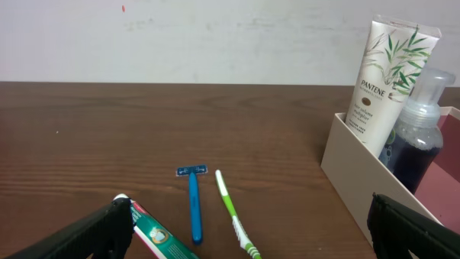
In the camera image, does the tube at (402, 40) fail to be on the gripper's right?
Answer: no
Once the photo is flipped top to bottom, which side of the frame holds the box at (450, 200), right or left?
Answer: right
